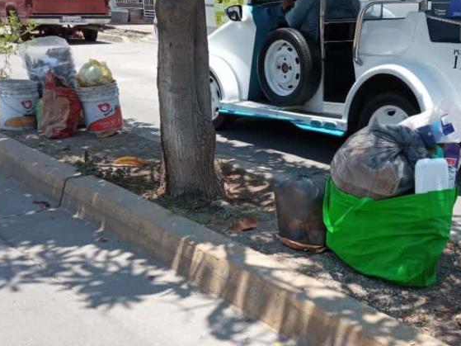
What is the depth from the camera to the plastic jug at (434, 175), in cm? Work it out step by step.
Opposite edges: (414, 175), (453, 175)
True span across the line of sight ≈ 19.6 cm
Span in pixels = 453 − 414 = 39 px
Focal length ≈ 640 px
Depth = focal length × true span / span in pixels = 640 × 19.6 / 39 = 321.6 cm
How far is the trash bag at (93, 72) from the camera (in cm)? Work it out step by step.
Opposite edges: (76, 78), (114, 78)
True span across the line of sight ≈ 38.2 cm
Span in pixels = 114 − 76 = 38 px
Depth = focal length × true span / span in pixels = 640 × 38.2 / 38 = 643.4 cm
